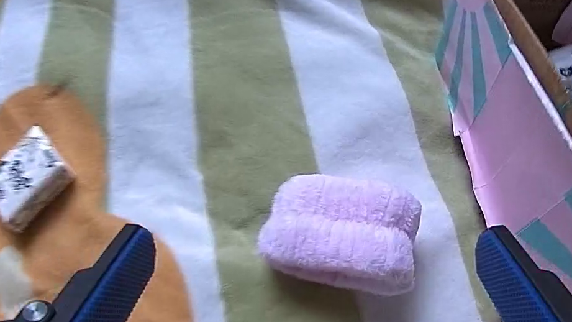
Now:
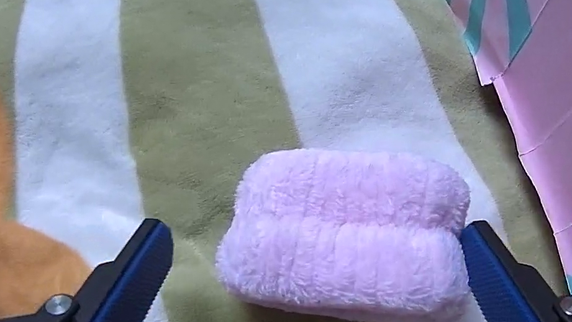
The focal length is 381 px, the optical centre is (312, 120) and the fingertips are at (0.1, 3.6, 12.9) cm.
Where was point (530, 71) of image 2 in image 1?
[483, 129]
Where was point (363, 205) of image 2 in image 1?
[349, 210]
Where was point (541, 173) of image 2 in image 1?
[489, 202]
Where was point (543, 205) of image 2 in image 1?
[488, 225]
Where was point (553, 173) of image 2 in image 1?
[496, 203]
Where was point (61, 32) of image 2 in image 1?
[144, 77]
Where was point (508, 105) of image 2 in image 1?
[470, 152]
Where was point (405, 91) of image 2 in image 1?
[394, 138]
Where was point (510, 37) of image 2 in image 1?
[474, 102]
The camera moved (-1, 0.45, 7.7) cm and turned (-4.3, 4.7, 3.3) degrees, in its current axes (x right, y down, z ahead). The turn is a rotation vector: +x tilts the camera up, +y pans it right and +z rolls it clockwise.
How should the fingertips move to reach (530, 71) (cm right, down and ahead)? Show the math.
Same point in image 1: (483, 129)
Lens distortion: too large to triangulate
Estimated depth: about 14.9 cm
Right of the camera: about 9.7 cm
Down from the camera: about -2.2 cm
From the fingertips = (right, down, depth) - fingertips = (9.7, -2.2, 14.9) - (0.1, 3.6, 12.9) = (9.6, -5.8, 2.0) cm
Between the fingers? no
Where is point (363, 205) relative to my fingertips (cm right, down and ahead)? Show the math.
Same point in image 1: (349, 210)
Lens distortion: small
Corrected for the turn = (349, 210) rotated by (4.3, -4.7, -3.3) degrees = (322, 179)
Shift in x = 322 - 363 = -41 px
Pixels from centre = 322 - 312 = 10 px
Depth = (focal length * move right - pixels from centre * move ahead) / shift = (381 * (-1) - 10 * 7.7) / (-41) = (-381 - 77) / (-41) = -458 / (-41) = 11.2 cm
Right of the camera = (x - centre x) * depth / focal length = (363 - 312) * 11.2 / 381 = 1.5 cm
Down from the camera = (y - centre y) * depth / focal length = (205 - 120) * 11.2 / 381 = 2.5 cm
From the fingertips = (right, down, depth) - fingertips = (1.5, 2.5, 11.2) - (0.1, 3.6, 12.9) = (1.4, -1.1, -1.7) cm
Between the fingers? maybe
